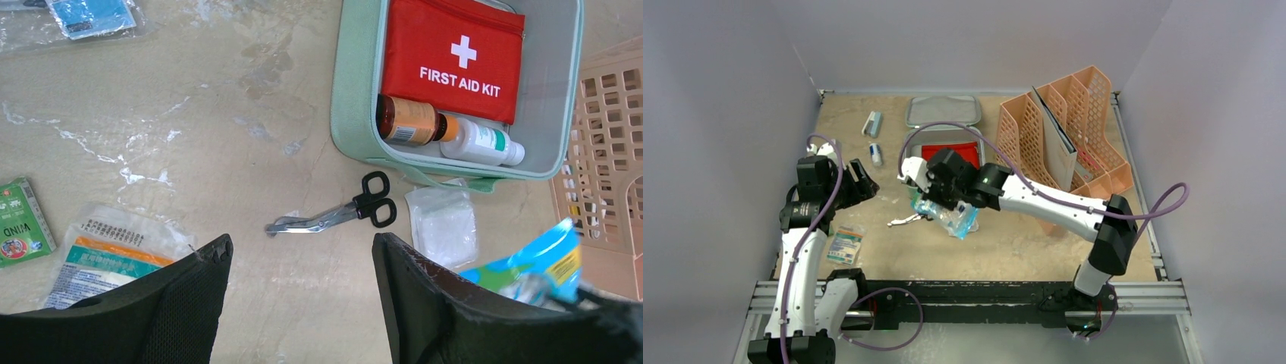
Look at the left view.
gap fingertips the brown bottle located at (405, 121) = 20.0 cm.
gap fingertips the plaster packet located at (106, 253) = 20.9 cm.
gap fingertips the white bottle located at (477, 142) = 26.8 cm.
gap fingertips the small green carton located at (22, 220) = 22.8 cm.
